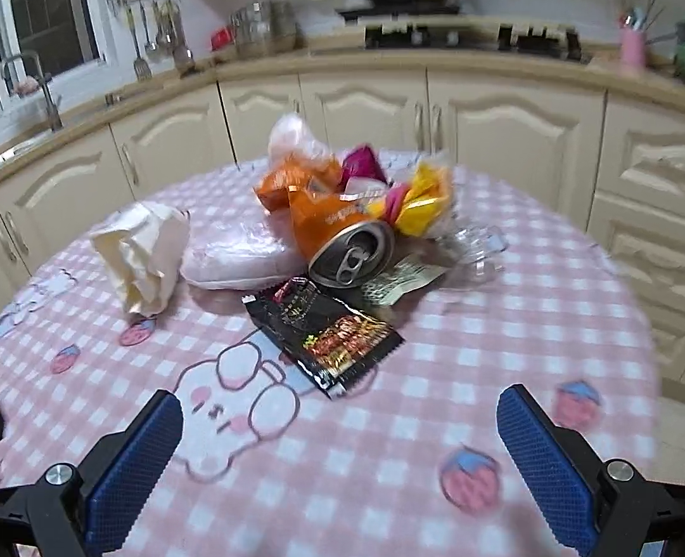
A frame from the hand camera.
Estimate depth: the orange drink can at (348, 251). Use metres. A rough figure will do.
0.23 metres
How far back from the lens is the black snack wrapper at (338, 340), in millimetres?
211 millimetres
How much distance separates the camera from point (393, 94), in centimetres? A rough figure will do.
87 centimetres
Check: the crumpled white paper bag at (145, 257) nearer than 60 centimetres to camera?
yes
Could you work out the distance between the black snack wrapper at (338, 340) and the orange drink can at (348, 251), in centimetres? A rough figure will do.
5 centimetres
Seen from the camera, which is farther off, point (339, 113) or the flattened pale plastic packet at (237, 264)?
point (339, 113)
